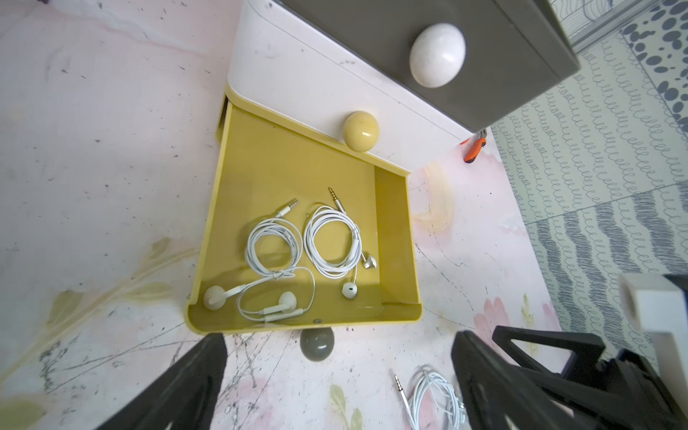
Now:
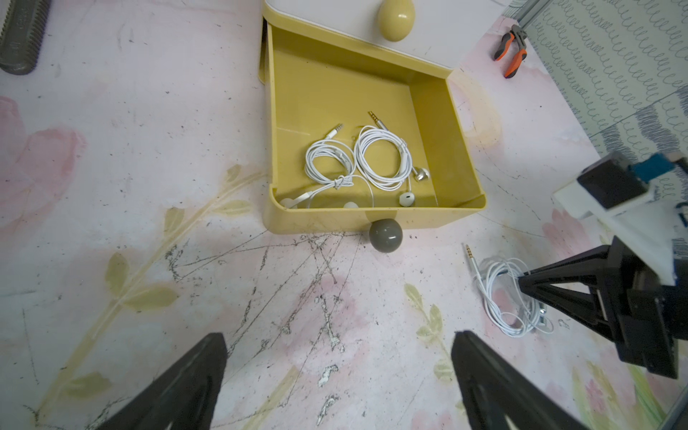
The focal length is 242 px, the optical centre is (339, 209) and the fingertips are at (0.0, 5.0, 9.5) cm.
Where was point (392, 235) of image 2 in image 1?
[322, 344]
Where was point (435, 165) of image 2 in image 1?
[385, 253]
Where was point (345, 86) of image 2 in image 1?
[309, 157]
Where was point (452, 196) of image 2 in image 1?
[394, 290]
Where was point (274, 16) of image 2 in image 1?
[236, 98]
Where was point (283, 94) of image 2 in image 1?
[238, 160]
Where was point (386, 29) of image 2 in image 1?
[349, 141]
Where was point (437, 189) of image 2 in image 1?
[383, 277]
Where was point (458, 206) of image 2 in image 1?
[394, 315]
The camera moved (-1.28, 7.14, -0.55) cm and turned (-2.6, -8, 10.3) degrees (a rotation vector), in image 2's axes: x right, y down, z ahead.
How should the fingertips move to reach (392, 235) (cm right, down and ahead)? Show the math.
In image 1: (322, 344)
Lens distortion: small
Without the rotation = (322, 344) rotated by (2.6, 8, -10.3) degrees = (379, 329)
Shift in y = 329 - 235 = 94 px
Pixels from centre = 329 - 209 = 120 px
Depth = (focal length * move down - pixels from centre * move ahead) / shift = (242 * 7.14 - 120 * (-0.55)) / 94 = (1727.88 - (-66)) / 94 = 1793.88 / 94 = 19.1 cm
Right of the camera: about 4.2 cm
Down from the camera: about 1.9 cm
From the fingertips = (right, down, depth) - fingertips = (4.2, 1.9, 19.1) - (0.0, 5.0, 9.5) = (4.2, -3.1, 9.6) cm
Between the fingers? no
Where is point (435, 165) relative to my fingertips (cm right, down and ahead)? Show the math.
In image 1: (385, 253)
Lens distortion: small, but non-square pixels can throw off triangulation
Depth by eye: about 28.7 cm
Right of the camera: about 11.4 cm
Down from the camera: about -4.9 cm
From the fingertips = (right, down, depth) - fingertips = (11.4, -4.9, 28.7) - (0.0, 5.0, 9.5) = (11.4, -9.9, 19.2) cm
Between the fingers? no
